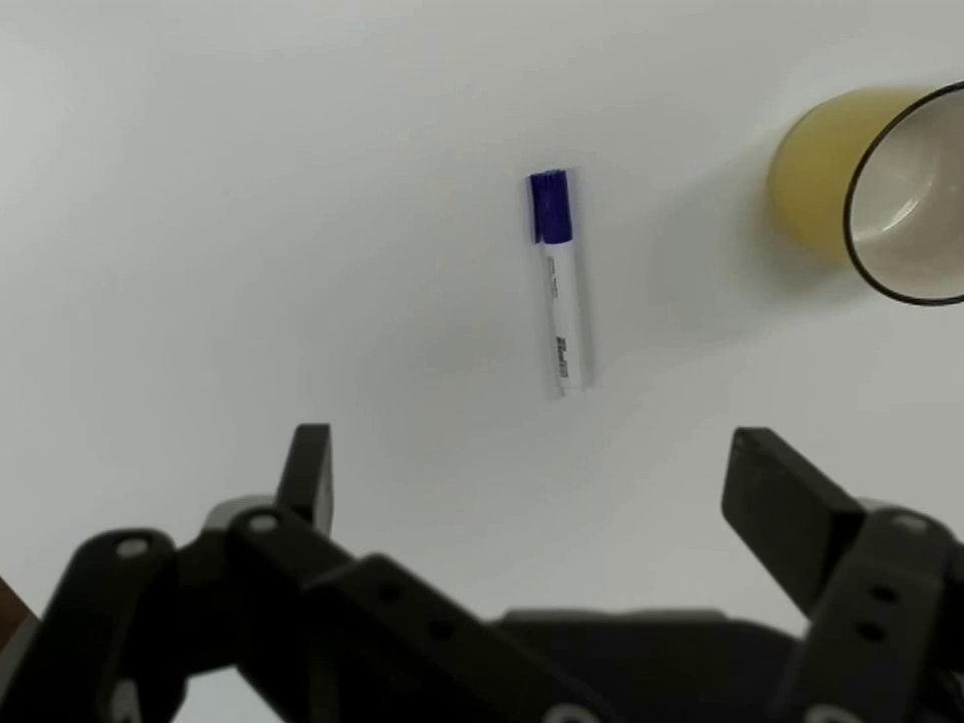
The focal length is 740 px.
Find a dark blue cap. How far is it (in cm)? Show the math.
Pixel: (549, 189)
Edges: (547, 170), (554, 243)
Apparent size = sqrt((554 - 547)^2 + (243 - 170)^2) = 73 px
Actual size: about 3.9 cm
Depth = focal length * actual size / apparent size = 740 * 3.9 / 73 = 39.5 cm
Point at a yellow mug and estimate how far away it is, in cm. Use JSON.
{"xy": [902, 164], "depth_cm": 38.8}
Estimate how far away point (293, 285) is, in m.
0.425
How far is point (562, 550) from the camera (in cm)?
49.8
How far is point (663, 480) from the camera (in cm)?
47.5
